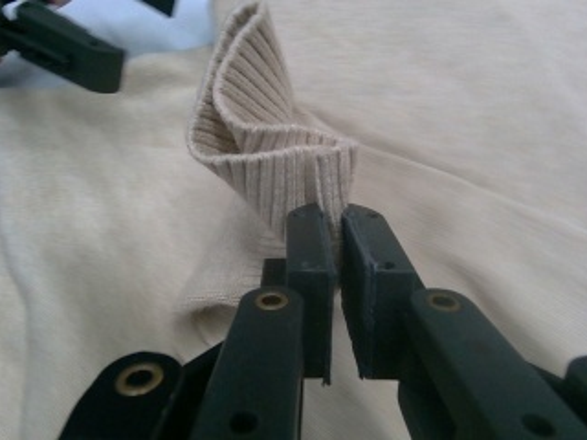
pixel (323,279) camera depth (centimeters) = 7.7
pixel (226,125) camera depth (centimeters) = 12.4
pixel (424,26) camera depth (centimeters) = 21.7
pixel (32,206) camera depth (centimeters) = 17.9
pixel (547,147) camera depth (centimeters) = 15.9
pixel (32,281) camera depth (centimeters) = 16.0
